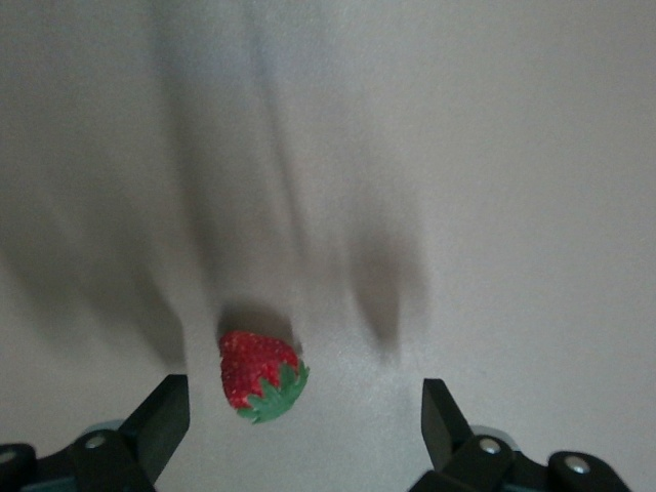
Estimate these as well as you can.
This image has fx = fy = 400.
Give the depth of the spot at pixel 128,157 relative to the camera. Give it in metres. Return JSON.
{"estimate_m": 0.141}

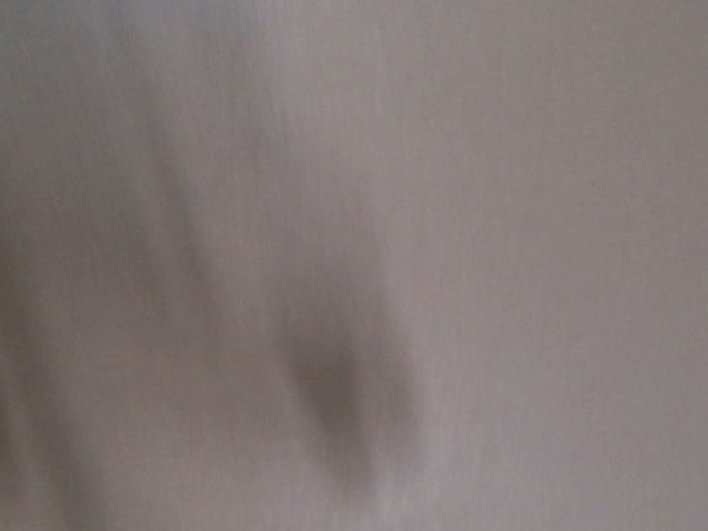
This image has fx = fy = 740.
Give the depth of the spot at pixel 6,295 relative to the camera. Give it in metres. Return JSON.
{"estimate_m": 0.176}

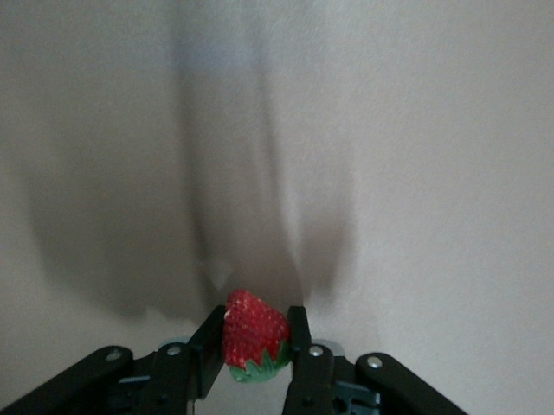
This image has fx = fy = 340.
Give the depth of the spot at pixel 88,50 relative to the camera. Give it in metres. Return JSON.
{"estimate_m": 0.126}

